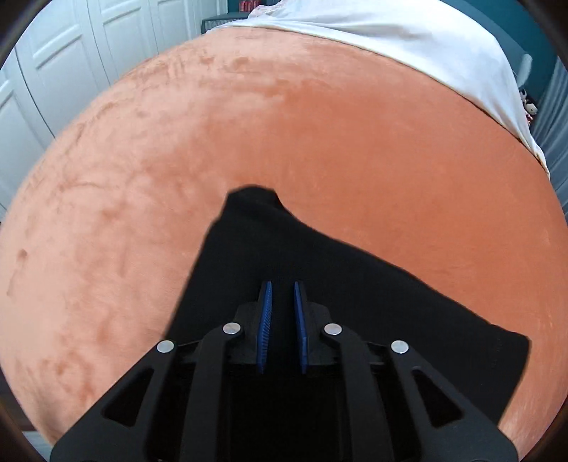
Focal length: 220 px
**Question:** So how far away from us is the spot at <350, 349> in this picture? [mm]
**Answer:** 68 mm

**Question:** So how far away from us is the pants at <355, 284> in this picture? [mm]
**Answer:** 145 mm

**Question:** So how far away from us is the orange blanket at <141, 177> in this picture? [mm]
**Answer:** 195 mm

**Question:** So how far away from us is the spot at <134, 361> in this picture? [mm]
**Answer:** 115 mm

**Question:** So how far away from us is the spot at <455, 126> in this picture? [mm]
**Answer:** 318 mm

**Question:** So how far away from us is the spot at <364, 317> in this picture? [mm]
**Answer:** 133 mm

